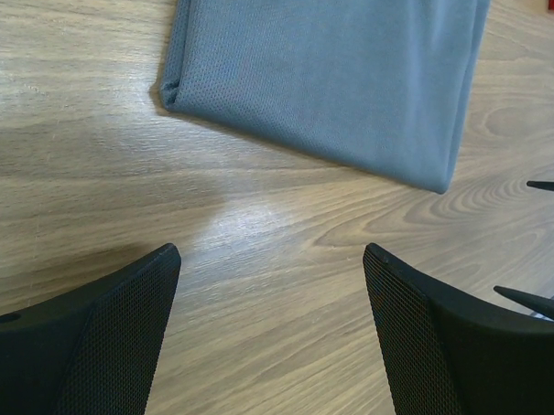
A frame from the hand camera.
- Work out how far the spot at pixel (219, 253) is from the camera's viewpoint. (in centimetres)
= 18.0
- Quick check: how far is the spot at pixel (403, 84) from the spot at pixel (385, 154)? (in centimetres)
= 4.6
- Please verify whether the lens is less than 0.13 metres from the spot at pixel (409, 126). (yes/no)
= No
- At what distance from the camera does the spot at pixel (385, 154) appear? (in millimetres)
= 220
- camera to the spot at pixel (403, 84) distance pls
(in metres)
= 0.222
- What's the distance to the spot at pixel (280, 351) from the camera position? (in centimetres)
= 21.6
